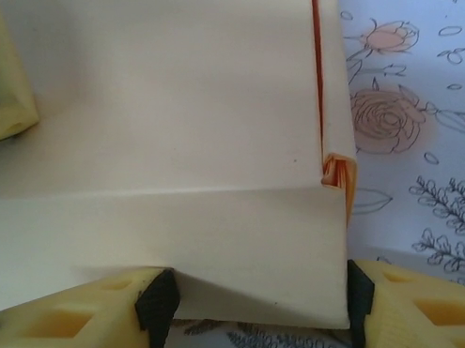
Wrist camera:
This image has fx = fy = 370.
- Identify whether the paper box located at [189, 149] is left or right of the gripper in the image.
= left
